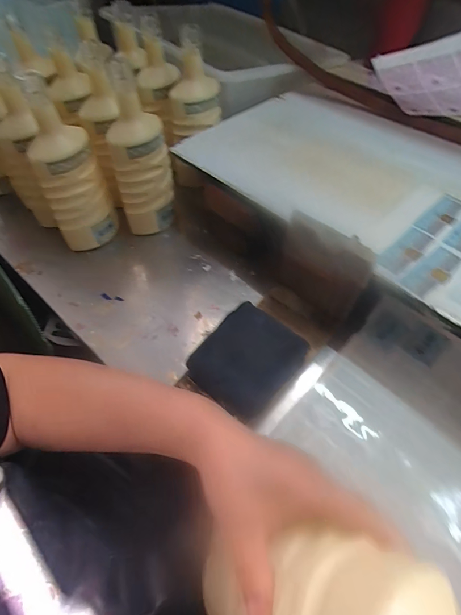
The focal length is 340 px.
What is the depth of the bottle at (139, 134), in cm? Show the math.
Opposite edges: (116, 54), (156, 233)
Real size ≈ 29.3 cm
Size in pixels = √((156 - 116)² + (233 - 54)²) = 183 px
Depth = focal length · real size / size in pixels = 340 · 29.3 / 183 = 54.4 cm
